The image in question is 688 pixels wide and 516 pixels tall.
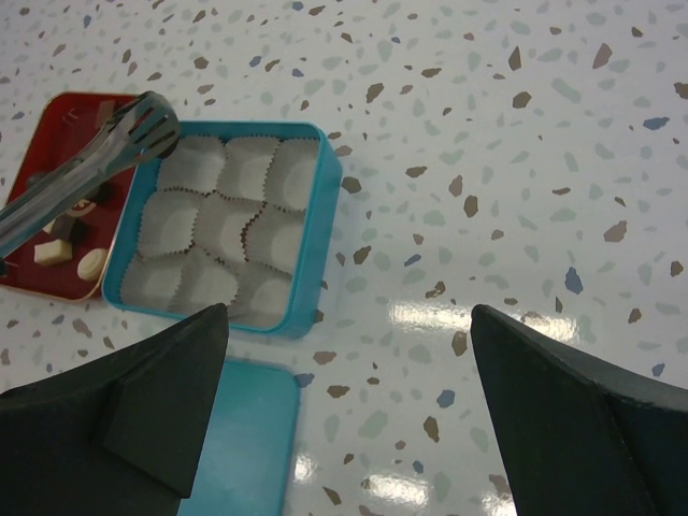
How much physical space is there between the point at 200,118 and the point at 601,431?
1.600 feet

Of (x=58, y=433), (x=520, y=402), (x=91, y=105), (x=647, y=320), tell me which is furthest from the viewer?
(x=91, y=105)

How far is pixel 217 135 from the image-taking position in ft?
1.38

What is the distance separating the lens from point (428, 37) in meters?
0.42

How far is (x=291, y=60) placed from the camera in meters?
0.46

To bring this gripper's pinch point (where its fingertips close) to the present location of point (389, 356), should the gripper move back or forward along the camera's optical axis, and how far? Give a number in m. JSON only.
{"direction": "forward", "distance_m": 0.205}

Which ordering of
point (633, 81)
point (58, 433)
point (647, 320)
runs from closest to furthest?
1. point (58, 433)
2. point (647, 320)
3. point (633, 81)

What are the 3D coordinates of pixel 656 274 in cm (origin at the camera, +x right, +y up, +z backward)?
(23.4, -0.8, -32.2)

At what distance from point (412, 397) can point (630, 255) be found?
0.21 metres

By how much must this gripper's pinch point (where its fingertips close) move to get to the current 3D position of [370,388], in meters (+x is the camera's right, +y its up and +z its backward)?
(0.016, -0.085, -0.202)

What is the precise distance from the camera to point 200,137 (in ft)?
1.40

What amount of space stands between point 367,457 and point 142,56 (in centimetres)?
52.2

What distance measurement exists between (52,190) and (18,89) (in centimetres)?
37.8

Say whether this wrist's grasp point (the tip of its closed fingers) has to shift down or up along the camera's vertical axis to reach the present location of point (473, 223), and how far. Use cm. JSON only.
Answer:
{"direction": "up", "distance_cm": 5.4}

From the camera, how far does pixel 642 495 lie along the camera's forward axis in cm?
6.5

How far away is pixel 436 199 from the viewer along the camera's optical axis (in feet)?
1.24

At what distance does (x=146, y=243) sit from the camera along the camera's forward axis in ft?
1.34

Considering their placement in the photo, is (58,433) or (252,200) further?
(252,200)

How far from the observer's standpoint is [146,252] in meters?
0.41

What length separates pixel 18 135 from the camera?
1.741 ft

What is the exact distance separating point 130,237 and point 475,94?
1.158 ft

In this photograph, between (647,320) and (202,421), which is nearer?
(202,421)

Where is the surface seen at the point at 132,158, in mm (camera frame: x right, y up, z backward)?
(-178, 86, -340)

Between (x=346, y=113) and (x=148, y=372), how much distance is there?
37.8 centimetres

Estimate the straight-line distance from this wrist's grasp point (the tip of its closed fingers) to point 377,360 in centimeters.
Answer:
21.7

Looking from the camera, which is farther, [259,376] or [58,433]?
[259,376]

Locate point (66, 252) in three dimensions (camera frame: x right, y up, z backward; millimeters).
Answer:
(-309, 14, -451)
